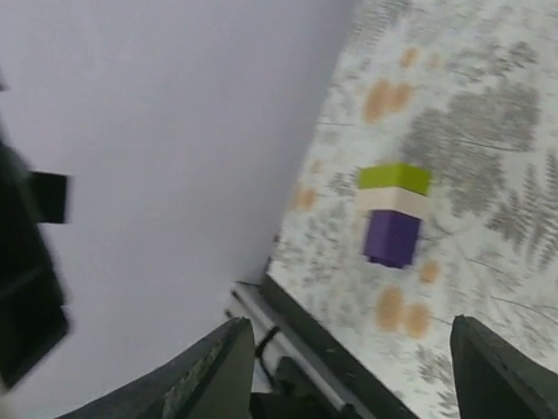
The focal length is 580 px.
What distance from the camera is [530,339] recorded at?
335 millimetres

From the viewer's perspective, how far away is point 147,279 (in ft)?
2.52

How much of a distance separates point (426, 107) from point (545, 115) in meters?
0.14

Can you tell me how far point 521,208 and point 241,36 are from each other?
47.2 centimetres

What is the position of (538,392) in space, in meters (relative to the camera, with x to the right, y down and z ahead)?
(0.041, 0.029, 0.086)

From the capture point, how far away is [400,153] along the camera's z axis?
20.47 inches

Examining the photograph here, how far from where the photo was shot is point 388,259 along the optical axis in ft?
1.49

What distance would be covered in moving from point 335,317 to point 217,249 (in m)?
0.28

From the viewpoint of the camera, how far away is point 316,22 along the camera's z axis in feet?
2.52

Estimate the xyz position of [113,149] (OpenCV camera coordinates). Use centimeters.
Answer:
(-19.2, -6.9, 72.0)

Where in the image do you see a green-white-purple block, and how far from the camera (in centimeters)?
(395, 214), 45.5 centimeters

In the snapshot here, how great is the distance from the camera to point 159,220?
756 millimetres

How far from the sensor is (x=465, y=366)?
0.12 m

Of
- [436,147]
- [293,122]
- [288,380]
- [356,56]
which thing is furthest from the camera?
[293,122]

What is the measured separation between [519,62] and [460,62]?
0.07 meters

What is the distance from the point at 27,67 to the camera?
2.210 feet

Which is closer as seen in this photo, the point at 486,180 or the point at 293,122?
the point at 486,180

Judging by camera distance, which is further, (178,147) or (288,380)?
(178,147)
